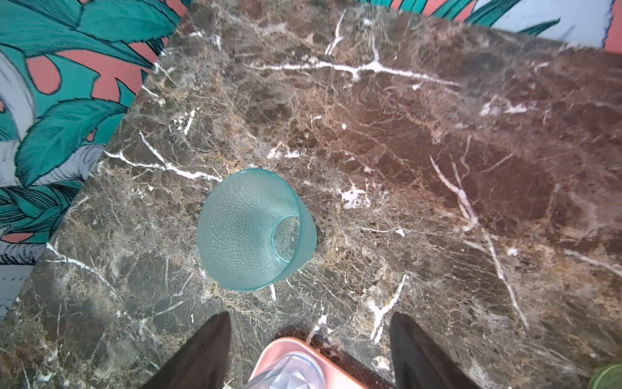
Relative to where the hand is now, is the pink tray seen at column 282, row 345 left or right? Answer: left
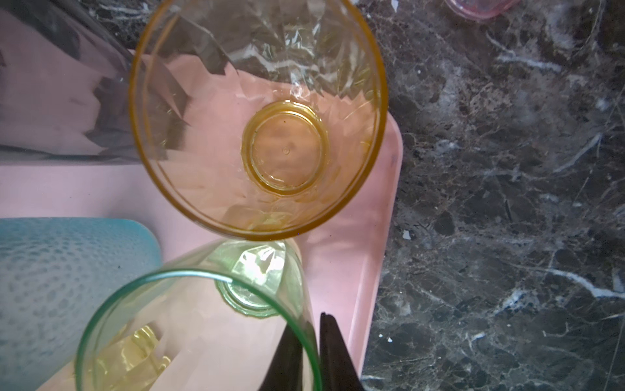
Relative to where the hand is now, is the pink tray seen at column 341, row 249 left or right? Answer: right
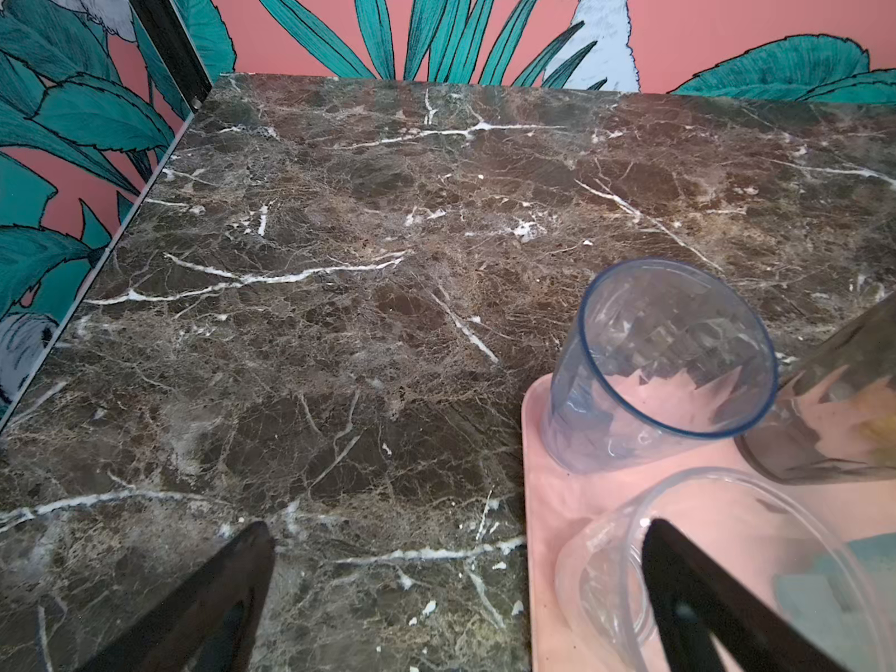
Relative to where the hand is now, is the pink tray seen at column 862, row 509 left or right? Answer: right
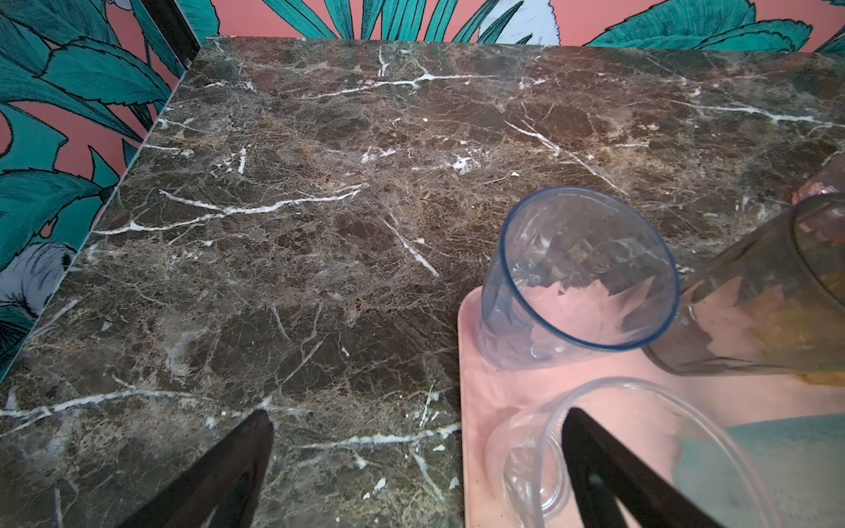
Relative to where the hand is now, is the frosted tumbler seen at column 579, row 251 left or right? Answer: right
